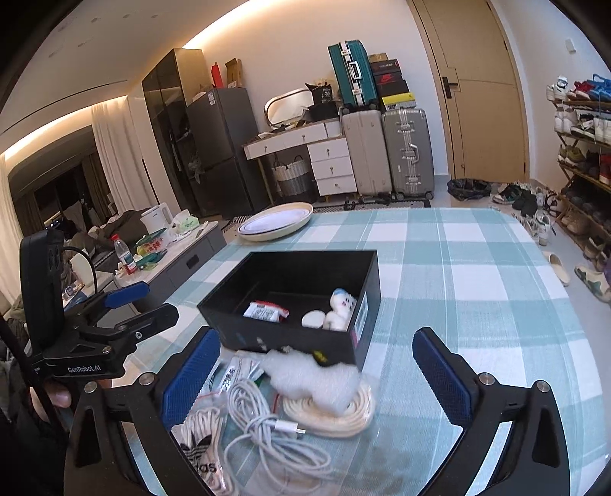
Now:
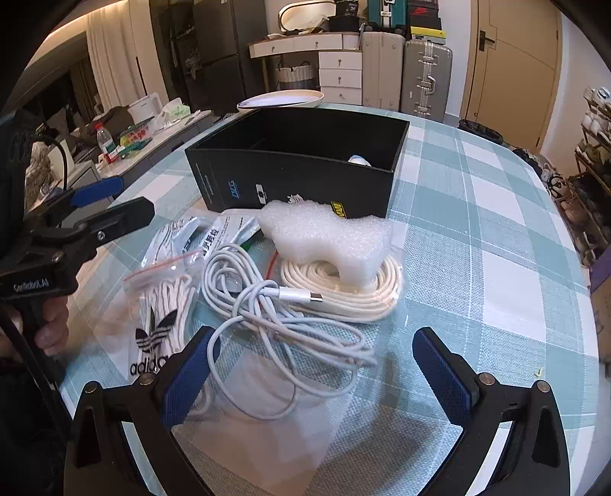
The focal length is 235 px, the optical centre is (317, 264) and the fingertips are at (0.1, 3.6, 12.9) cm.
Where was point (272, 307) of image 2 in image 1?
[269, 434]
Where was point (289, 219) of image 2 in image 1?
[282, 370]
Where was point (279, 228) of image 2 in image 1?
[275, 377]
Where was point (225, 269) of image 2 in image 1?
[243, 396]
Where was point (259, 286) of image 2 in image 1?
[262, 419]
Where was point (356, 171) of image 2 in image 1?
[325, 334]
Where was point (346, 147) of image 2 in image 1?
[329, 282]
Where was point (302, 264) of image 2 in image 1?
[297, 399]
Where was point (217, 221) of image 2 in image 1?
[233, 360]
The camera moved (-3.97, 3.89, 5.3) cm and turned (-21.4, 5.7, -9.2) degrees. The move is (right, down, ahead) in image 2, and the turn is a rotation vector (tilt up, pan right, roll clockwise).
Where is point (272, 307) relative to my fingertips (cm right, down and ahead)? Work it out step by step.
Match in image 1: (269, 434)
Lens distortion: too large to triangulate
Depth by eye ≈ 11.6 cm
Right of the camera = (x − centre x) × depth ÷ focal length = (272 − 317) × 11.6 ÷ 235 = -2.2 cm
Down from the camera = (y − centre y) × depth ÷ focal length = (307 − 264) × 11.6 ÷ 235 = 2.1 cm
From the fingertips = (right, down, depth) − fingertips = (-2.2, 2.1, 11.6) − (0.1, 3.6, 12.9) = (-2.3, -1.5, -1.3) cm
If I closed now, would that point be between the fingertips? maybe
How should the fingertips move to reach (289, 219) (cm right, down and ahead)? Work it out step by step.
Match in image 1: (282, 370)
Lens distortion: too large to triangulate
Depth by eye ≈ 14.6 cm
Right of the camera = (x − centre x) × depth ÷ focal length = (289 − 317) × 14.6 ÷ 235 = -1.7 cm
Down from the camera = (y − centre y) × depth ÷ focal length = (219 − 264) × 14.6 ÷ 235 = -2.8 cm
From the fingertips = (right, down, depth) − fingertips = (-1.7, -2.8, 14.6) − (0.1, 3.6, 12.9) = (-1.8, -6.4, 1.7) cm
If I closed now, would that point be between the fingertips? no
